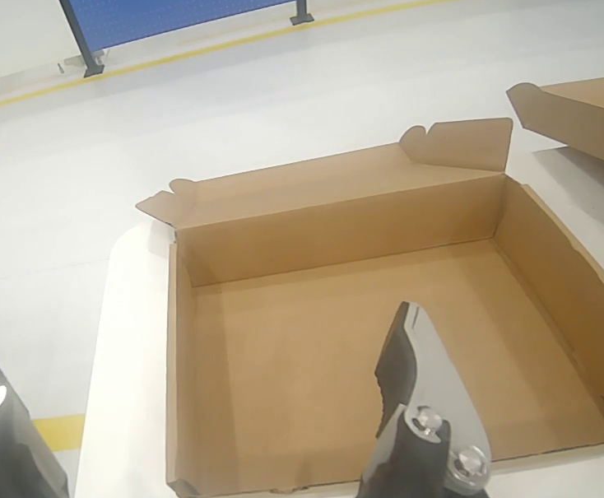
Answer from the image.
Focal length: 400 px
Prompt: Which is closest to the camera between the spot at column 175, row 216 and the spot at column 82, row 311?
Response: The spot at column 175, row 216

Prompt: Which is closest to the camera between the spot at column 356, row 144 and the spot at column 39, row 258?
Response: The spot at column 39, row 258

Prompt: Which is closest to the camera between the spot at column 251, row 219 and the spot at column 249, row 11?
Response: The spot at column 251, row 219

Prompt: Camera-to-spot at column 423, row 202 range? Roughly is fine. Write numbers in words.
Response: Forty-one centimetres

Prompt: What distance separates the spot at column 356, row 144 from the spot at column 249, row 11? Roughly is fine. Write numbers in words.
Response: One hundred fifty-seven centimetres

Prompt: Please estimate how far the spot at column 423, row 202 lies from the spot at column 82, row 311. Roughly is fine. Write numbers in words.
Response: One hundred thirty centimetres

